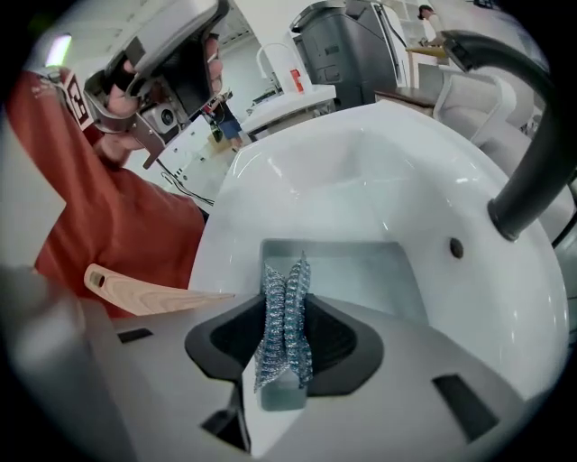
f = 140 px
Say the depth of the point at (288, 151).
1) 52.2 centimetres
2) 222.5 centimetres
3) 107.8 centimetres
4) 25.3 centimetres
4
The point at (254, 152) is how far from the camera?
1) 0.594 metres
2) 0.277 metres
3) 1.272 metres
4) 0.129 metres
2
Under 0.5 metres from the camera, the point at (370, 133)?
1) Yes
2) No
1
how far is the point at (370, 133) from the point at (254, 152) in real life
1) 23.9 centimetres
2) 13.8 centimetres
1
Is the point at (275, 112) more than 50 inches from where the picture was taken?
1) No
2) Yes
1
